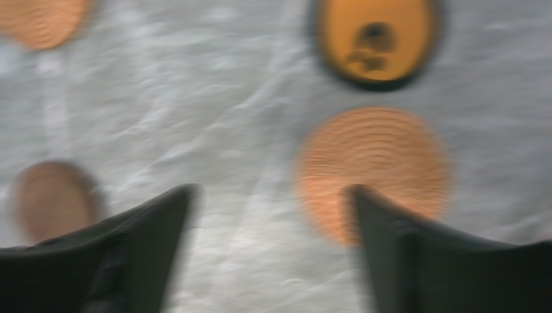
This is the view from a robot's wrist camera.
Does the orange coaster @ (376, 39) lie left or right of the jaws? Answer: right
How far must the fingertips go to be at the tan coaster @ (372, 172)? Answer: 7.9 cm
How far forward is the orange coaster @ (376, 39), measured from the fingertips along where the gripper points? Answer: 9.4 cm
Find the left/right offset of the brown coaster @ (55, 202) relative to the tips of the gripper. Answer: left 19.6 cm
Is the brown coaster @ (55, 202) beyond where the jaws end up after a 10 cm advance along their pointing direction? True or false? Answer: false
